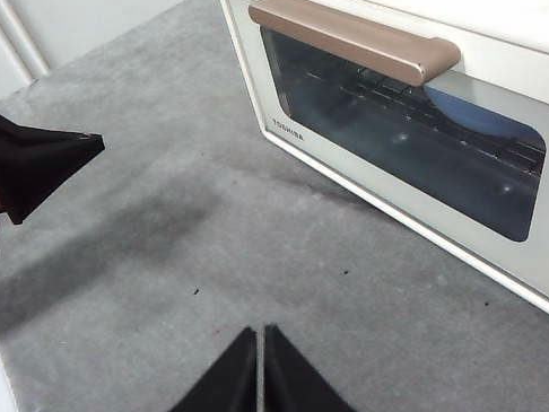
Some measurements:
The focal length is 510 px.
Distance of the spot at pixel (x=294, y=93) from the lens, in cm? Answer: about 42.9 centimetres
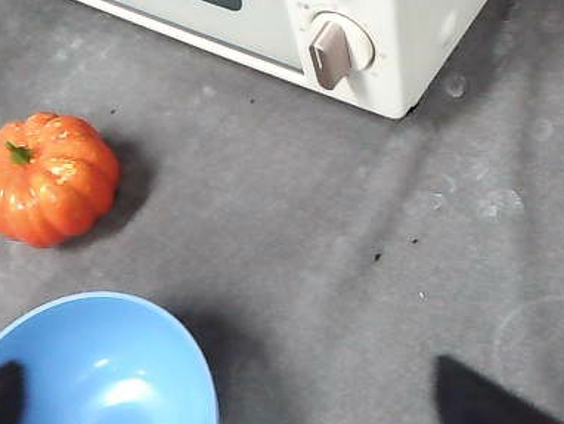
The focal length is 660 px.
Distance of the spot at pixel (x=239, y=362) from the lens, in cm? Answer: about 34.7 centimetres
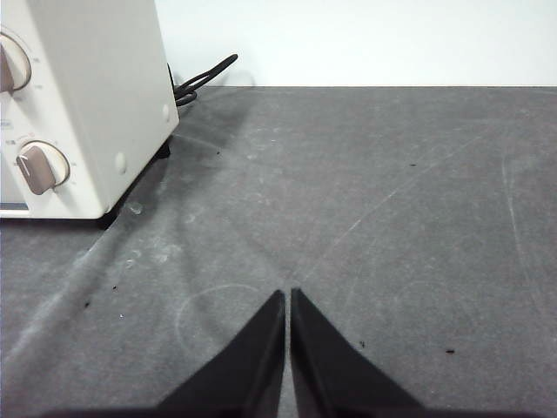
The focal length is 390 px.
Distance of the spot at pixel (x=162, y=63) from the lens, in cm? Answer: about 43.3 centimetres
